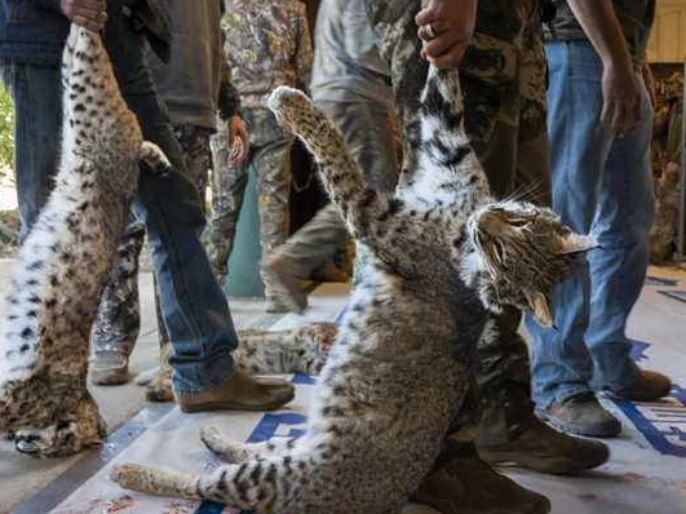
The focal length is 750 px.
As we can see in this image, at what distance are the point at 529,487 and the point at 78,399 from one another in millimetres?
1520

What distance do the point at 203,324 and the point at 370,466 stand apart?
1.08m

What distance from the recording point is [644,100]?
10.2ft

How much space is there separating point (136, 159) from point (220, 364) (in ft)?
2.78

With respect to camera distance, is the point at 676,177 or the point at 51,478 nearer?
the point at 51,478

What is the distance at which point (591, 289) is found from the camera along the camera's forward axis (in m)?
3.26

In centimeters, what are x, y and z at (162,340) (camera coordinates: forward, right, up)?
(382, -93, -43)

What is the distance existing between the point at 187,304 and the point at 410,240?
1123 millimetres

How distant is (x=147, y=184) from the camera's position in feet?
9.06

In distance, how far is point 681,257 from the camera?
924cm

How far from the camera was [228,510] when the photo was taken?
205 centimetres

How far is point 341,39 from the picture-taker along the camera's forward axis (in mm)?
4013

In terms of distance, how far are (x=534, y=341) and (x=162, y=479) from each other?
1.58m

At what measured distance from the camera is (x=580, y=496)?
2.25 metres

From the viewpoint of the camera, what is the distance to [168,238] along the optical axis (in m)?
2.79

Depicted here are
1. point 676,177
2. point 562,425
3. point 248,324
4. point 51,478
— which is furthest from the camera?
point 676,177

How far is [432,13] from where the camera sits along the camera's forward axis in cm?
184

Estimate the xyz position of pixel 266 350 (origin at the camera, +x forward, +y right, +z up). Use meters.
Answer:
(3.64, -0.37, -0.46)

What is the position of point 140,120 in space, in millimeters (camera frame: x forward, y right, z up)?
(2840, -776, 522)

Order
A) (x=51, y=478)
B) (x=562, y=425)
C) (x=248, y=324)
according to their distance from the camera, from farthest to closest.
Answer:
1. (x=248, y=324)
2. (x=562, y=425)
3. (x=51, y=478)

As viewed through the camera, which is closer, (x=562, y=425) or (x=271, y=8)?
(x=562, y=425)

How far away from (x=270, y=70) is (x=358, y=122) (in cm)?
203

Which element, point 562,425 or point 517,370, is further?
point 562,425
